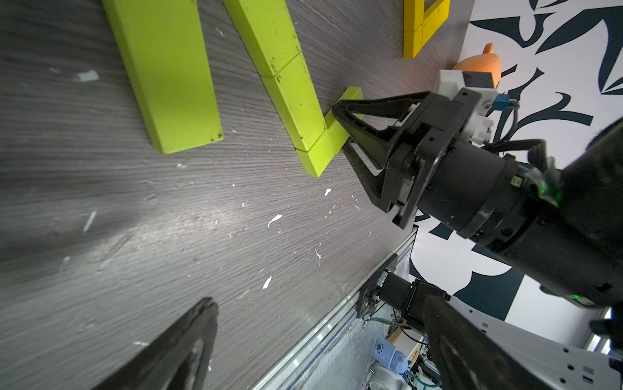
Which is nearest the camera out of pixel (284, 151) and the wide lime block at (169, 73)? I'd say the wide lime block at (169, 73).
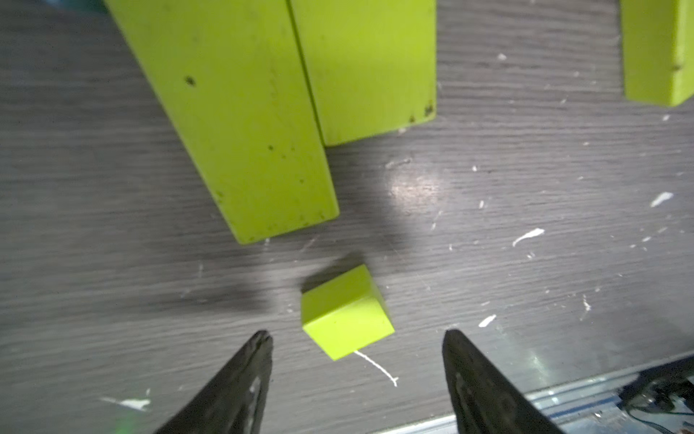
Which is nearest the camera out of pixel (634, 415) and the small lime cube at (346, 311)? I'd say the small lime cube at (346, 311).
